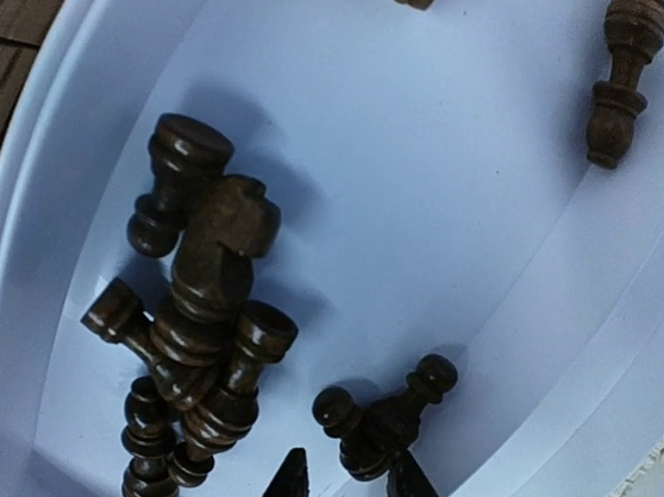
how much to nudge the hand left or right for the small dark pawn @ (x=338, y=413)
left 0.1 inches
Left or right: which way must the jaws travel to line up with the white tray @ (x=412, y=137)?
right
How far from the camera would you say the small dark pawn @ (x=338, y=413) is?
3.9 inches
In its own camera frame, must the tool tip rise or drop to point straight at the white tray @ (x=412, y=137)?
up
